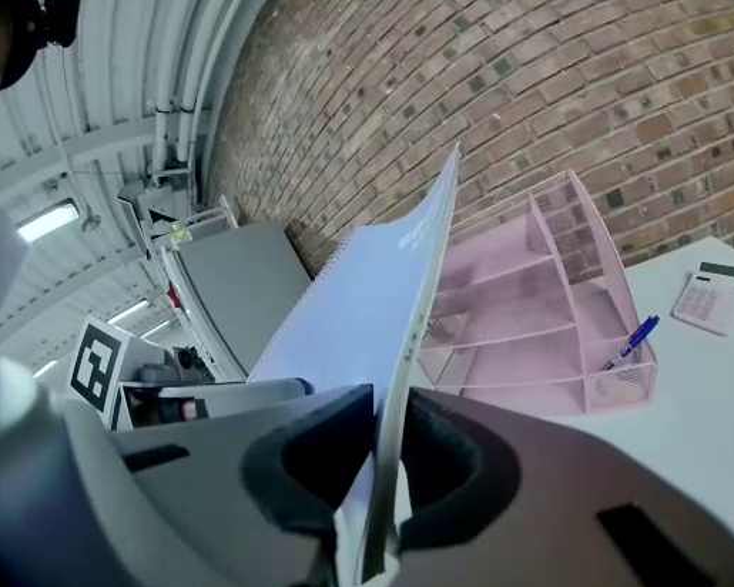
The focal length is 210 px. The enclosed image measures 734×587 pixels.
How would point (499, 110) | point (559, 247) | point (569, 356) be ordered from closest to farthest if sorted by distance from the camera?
point (569, 356) < point (499, 110) < point (559, 247)

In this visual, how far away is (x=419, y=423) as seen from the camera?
85 mm

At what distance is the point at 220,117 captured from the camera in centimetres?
108.5

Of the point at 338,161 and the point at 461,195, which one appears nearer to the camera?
the point at 461,195

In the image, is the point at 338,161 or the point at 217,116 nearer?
the point at 338,161

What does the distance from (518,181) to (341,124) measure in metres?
0.605

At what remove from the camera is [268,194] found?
42.41 inches

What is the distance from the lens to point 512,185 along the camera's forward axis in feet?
1.411

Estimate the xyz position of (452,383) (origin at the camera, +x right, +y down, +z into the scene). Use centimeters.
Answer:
(12.7, 13.9, 29.9)

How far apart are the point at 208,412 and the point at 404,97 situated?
0.753m

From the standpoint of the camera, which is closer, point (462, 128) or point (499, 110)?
point (499, 110)

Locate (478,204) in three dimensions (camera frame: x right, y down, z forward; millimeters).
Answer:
(298, -240, 507)

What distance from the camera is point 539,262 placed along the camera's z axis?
0.160 meters

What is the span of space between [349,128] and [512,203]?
572 mm

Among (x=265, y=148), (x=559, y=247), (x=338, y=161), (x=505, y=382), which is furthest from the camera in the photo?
(x=265, y=148)

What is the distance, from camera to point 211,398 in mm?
106

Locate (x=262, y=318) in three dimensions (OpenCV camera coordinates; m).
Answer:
(-0.435, 0.106, 0.861)

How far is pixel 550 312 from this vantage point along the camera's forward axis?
7.27 inches

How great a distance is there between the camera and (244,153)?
1.059 meters

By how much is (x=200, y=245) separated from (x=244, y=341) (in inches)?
16.77

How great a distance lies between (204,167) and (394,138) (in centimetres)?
200.1

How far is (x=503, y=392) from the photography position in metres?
0.288

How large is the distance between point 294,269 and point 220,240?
0.357 m
